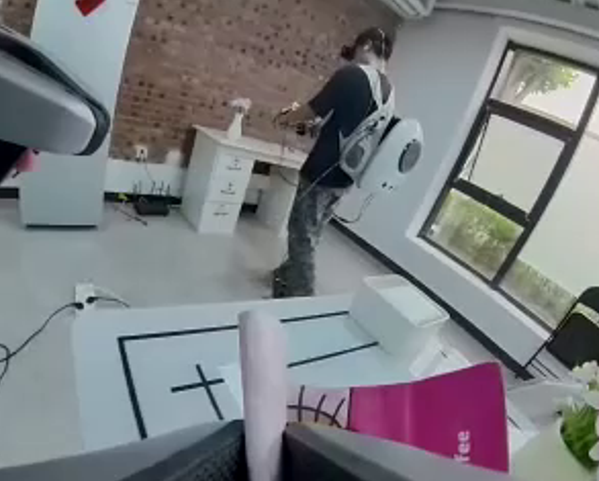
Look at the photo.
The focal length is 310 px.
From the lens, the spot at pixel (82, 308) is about 1.18 m away.
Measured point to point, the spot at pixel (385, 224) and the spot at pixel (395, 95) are 1.41 m apart.
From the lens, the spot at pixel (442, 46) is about 2.81 m away.
